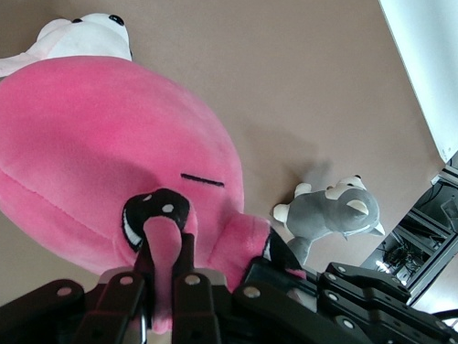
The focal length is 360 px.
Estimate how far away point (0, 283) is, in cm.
55.4
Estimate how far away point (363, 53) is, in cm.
72.0
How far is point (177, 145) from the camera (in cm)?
20.5
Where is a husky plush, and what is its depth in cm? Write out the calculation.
Location: (345, 208)
Opposite edges: (288, 228), (374, 198)
Span in the image = sqrt((374 - 288)**2 + (228 - 198)**2) = 91 px
Real span ~ 18.5 cm
Depth = focal length * real span / span in the image = 360 * 18.5 / 91 = 73.2 cm
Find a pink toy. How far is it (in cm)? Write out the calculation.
Location: (99, 155)
Opposite edges: (33, 238), (226, 132)
Span in the image = sqrt((226 - 33)**2 + (238 - 132)**2) = 220 px
Real span ~ 12.8 cm
Depth = focal length * real span / span in the image = 360 * 12.8 / 220 = 20.9 cm
